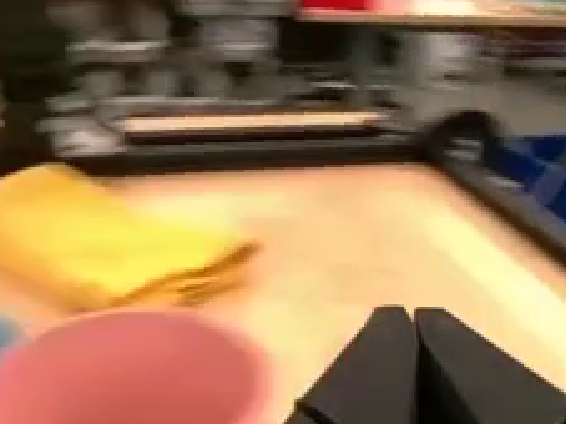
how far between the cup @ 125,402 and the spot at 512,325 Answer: approximately 0.29 m
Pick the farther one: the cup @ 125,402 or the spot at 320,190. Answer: the spot at 320,190
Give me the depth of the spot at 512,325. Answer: approximately 0.48 m
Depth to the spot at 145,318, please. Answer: approximately 0.26 m
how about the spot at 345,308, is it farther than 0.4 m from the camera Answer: yes
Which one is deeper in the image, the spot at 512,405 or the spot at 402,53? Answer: the spot at 402,53
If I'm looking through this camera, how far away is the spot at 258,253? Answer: approximately 0.53 m
